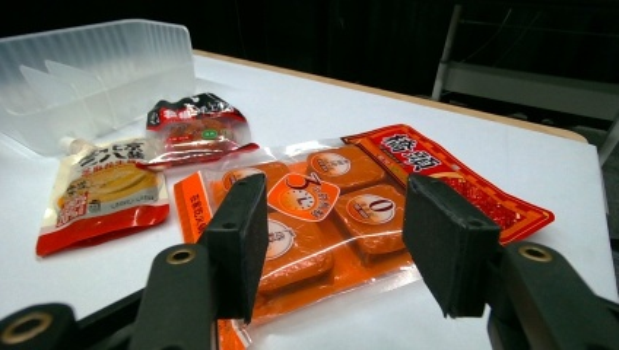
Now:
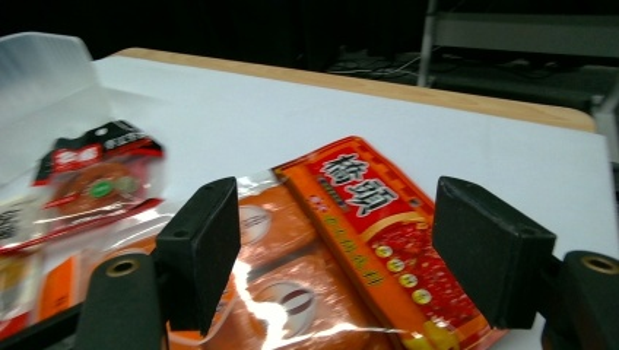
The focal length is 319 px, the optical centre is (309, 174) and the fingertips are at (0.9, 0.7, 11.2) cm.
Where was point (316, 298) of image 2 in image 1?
[394, 205]
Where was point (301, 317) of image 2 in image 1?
[386, 213]
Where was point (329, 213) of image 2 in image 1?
[392, 166]
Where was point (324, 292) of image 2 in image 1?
[399, 204]
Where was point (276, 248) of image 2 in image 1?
[359, 179]
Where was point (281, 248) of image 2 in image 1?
[362, 179]
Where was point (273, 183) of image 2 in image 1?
[345, 145]
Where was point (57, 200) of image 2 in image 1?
[175, 138]
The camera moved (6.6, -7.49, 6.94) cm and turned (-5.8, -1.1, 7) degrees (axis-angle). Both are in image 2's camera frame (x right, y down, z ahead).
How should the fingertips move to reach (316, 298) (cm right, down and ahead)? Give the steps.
Match in image 1: (394, 205)
Lens distortion: small
Corrected for the turn = (394, 205) rotated by (5.8, 1.1, -7) degrees = (402, 162)
Parallax in y = 162 - 298 = -136 px
Pixels from centre = 162 - 174 = -12 px
Depth = (focal length · move down - pixels from centre · move ahead) / parallax = (319 · (-7.49) - (-12) · 6.94) / (-136) = (-2389.31 - (-83.28)) / (-136) = -2306.03 / (-136) = 17.0 cm
Right of the camera = (x - centre x) · depth / focal length = (316 - 309) · 17.0 / 319 = 0.4 cm
Down from the camera = (y - centre y) · depth / focal length = (298 - 174) · 17.0 / 319 = 6.6 cm
From the fingertips = (right, down, depth) - fingertips = (0.4, 6.6, 17.0) - (0.9, 0.7, 11.2) = (-0.5, 5.9, 5.8) cm
Between the fingers? no
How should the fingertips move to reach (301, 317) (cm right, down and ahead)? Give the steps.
Match in image 1: (386, 213)
Lens distortion: small
Corrected for the turn = (386, 213) rotated by (5.8, 1.1, -7) degrees = (394, 171)
Parallax in y = 171 - 317 = -146 px
Pixels from centre = 171 - 174 = -3 px
Depth = (focal length · move down - pixels from centre · move ahead) / parallax = (319 · (-7.49) - (-3) · 6.94) / (-146) = (-2389.31 - (-20.82)) / (-146) = -2368.49 / (-146) = 16.2 cm
Right of the camera = (x - centre x) · depth / focal length = (301 - 309) · 16.2 / 319 = -0.4 cm
Down from the camera = (y - centre y) · depth / focal length = (317 - 174) · 16.2 / 319 = 7.3 cm
From the fingertips = (right, down, depth) - fingertips = (-0.4, 7.3, 16.2) - (0.9, 0.7, 11.2) = (-1.3, 6.6, 5.0) cm
Between the fingers? no
